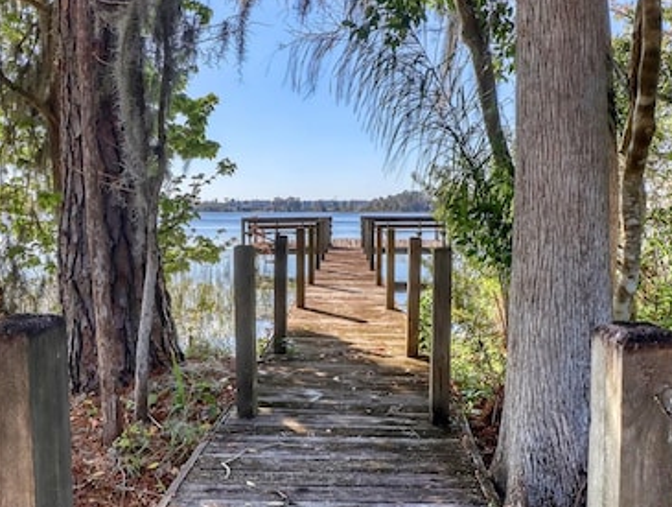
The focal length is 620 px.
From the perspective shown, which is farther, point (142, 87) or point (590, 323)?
point (142, 87)

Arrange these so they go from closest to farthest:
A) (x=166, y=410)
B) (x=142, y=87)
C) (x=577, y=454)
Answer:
1. (x=577, y=454)
2. (x=142, y=87)
3. (x=166, y=410)

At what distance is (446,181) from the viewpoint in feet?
14.7

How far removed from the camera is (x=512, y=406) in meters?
3.24

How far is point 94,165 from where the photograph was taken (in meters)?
3.92

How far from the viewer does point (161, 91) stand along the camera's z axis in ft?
12.2

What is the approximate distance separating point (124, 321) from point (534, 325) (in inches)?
125

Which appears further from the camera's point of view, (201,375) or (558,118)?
(201,375)

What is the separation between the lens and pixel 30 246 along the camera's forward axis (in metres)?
8.39

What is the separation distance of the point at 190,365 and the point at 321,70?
2.72 metres

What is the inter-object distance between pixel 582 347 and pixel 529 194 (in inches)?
30.4

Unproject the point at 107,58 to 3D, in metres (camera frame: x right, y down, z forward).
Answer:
(-1.67, -1.43, 4.47)

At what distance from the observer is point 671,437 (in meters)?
1.32

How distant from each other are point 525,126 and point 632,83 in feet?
6.98

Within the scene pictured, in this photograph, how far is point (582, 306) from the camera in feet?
9.83

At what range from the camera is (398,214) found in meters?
13.8

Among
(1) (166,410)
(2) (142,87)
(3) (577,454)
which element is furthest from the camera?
(1) (166,410)

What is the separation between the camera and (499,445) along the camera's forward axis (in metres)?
3.42

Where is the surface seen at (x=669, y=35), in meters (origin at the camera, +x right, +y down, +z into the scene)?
(2.98, -1.95, 5.76)

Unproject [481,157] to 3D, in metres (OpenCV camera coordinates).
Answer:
(1.01, -0.67, 4.43)

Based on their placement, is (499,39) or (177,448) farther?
(499,39)

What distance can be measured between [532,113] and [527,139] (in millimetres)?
124

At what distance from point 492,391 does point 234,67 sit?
10.1ft
